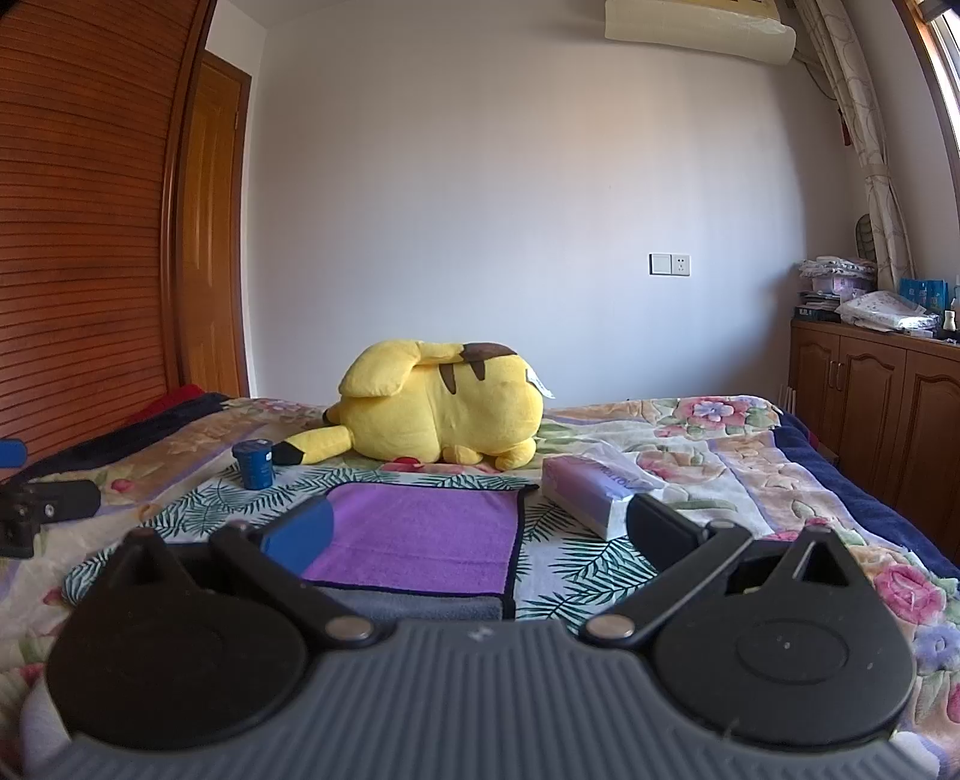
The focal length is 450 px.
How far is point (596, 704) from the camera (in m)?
0.04
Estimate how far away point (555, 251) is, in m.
1.69
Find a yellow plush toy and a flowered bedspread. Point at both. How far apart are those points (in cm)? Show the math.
Yellow plush toy: pixel (425, 402), depth ≈ 79.3 cm
Flowered bedspread: pixel (718, 461), depth ≈ 72.9 cm
Offset across the image ≈ 54.7 cm
Depth offset = 79.3 − 72.9 = 6.4 cm
Distance = √(offset across the image² + depth offset²) = √(54.7² + 6.4²) = 55.1 cm
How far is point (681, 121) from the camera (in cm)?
147.8
